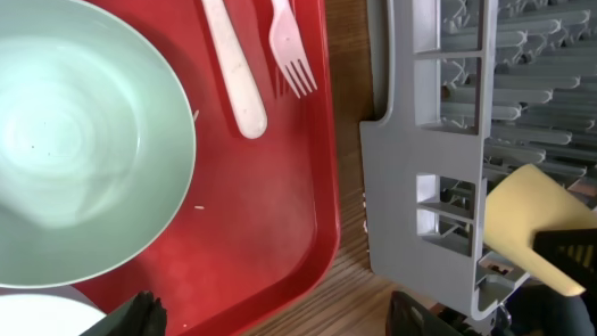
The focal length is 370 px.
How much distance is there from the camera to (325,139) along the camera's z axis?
0.28 meters

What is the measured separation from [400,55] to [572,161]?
378 mm

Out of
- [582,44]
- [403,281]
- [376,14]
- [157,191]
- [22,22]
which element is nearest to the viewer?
[22,22]

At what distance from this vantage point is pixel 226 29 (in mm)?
221

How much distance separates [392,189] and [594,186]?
314mm

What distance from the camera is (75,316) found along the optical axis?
0.542 feet

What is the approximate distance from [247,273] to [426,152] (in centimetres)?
16.2

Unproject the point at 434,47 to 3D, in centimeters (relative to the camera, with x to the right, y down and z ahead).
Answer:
(9.1, -8.0, 25.4)

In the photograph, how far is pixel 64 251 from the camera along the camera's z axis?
0.17 meters

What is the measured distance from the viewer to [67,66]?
17.6cm

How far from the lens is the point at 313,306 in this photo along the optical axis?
0.33 meters

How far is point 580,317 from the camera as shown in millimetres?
1074

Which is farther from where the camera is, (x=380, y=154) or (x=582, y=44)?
(x=582, y=44)

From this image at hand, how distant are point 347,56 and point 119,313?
260 millimetres

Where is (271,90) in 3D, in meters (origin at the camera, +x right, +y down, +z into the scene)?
(-0.019, -0.053, 0.253)

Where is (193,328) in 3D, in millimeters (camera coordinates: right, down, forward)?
(-74, 114, 254)

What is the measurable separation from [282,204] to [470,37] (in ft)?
0.56

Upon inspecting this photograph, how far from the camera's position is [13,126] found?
0.17 metres

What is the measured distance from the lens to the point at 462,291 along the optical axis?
29.6 cm

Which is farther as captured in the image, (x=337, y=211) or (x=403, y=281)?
(x=403, y=281)

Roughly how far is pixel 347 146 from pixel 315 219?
0.220 feet

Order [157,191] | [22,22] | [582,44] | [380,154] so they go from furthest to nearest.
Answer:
[582,44], [380,154], [157,191], [22,22]

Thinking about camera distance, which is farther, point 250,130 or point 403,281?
point 403,281
